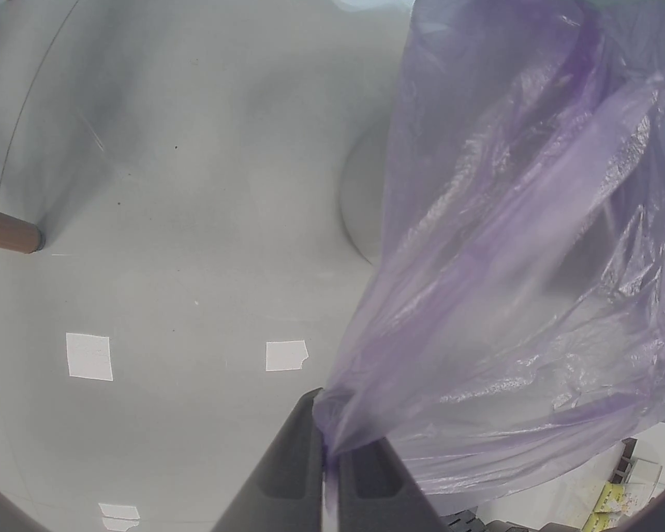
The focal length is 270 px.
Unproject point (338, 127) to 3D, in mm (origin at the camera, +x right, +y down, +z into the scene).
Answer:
(8, -161, 290)

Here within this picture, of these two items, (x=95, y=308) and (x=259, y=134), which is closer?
(x=95, y=308)

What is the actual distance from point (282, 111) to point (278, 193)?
9.6 centimetres

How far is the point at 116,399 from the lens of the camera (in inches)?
7.60

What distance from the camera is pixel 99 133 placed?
19.1 cm

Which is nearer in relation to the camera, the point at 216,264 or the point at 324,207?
the point at 216,264

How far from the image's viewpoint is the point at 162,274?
0.220m

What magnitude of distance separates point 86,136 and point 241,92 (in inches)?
6.64

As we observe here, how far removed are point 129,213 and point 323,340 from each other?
0.228 meters

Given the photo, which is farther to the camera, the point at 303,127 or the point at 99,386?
the point at 303,127

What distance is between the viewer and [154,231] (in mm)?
217

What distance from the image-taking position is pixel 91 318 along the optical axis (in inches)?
7.47

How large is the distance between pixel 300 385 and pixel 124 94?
0.355m

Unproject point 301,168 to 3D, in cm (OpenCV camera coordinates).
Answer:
(-3.3, -10.3, 27.2)

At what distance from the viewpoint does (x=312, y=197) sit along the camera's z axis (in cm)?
27.6

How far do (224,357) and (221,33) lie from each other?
0.360m

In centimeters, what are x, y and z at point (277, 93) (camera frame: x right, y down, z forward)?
(-6.1, -19.2, 26.1)

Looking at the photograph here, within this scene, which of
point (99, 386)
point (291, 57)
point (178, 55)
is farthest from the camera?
point (291, 57)

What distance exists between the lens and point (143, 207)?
0.696ft

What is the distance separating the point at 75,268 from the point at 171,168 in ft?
0.429

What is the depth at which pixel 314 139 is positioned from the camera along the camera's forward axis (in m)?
0.278

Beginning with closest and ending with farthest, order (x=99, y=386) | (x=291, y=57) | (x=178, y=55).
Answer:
(x=99, y=386) → (x=178, y=55) → (x=291, y=57)

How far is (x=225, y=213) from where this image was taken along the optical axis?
24.3 cm
